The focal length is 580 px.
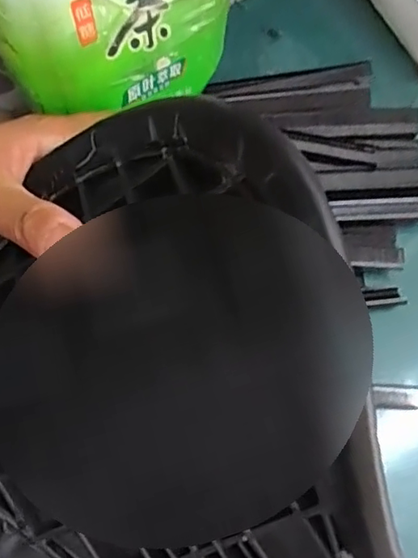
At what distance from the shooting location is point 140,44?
23.1cm

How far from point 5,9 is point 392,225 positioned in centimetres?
21.4

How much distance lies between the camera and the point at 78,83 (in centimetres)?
23.4

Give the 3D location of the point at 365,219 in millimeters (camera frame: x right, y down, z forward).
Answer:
(79, -31, 307)

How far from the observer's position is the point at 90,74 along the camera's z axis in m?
0.231

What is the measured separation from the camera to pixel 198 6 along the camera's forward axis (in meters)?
0.233

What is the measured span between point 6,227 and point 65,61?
0.070 metres

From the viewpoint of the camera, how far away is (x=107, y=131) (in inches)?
8.41

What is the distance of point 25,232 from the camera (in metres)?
0.202

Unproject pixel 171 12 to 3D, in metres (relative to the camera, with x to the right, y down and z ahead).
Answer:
(-0.016, -0.107, 0.227)

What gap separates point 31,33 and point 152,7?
0.048 m

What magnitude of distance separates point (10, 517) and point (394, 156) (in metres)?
0.257

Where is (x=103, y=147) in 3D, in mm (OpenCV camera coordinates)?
(-41, -50, 216)

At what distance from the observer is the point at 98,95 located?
0.243 m

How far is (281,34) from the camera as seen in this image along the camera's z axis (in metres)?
0.353

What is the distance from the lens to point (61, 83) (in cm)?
23.1
